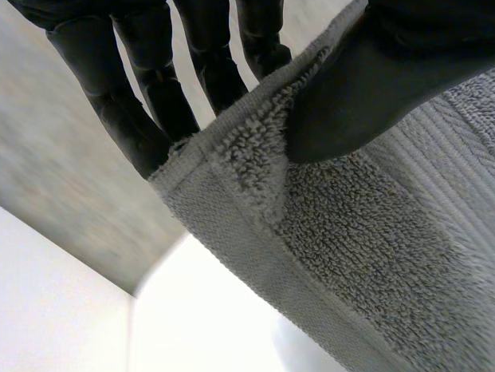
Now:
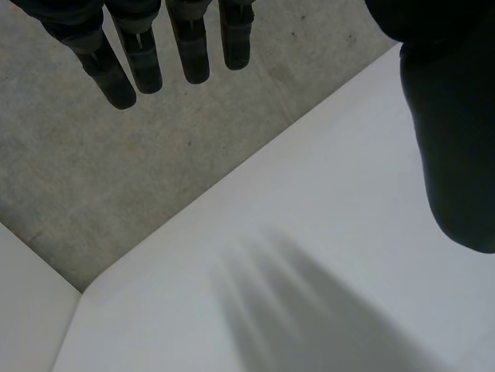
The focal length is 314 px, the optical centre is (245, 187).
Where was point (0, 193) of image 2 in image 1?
[46, 213]
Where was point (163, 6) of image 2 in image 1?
[171, 12]
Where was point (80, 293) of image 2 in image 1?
[131, 295]
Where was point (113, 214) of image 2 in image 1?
[151, 218]
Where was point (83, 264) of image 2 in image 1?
[130, 269]
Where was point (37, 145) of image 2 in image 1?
[72, 163]
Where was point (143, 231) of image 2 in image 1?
[181, 230]
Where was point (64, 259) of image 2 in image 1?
[112, 267]
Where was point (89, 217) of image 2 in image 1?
[130, 224]
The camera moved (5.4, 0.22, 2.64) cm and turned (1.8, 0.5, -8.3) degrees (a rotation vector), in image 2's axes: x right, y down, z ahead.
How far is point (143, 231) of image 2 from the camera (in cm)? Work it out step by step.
Match in image 1: (181, 230)
Lens distortion: small
Corrected for the turn = (181, 230) rotated by (-1.8, -0.5, 8.3) degrees = (172, 230)
Shift in x = 172 - 143 = 29 px
Pixels from centre = 172 - 245 = -73 px
Depth = (focal length * move right - pixels from centre * move ahead) / shift = (314 * 5.4 - (-73) * 2.64) / 29 = (1695.6 - (-192.72)) / 29 = 1888.32 / 29 = 65.1 cm
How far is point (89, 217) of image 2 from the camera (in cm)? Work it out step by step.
Match in image 1: (130, 224)
Lens distortion: small
Corrected for the turn = (130, 224) rotated by (-1.8, -0.5, 8.3) degrees = (122, 217)
Shift in x = 122 - 89 = 33 px
Pixels from centre = 122 - 245 = -123 px
Depth = (focal length * move right - pixels from centre * move ahead) / shift = (314 * 5.4 - (-123) * 2.64) / 33 = (1695.6 - (-324.72)) / 33 = 2020.32 / 33 = 61.2 cm
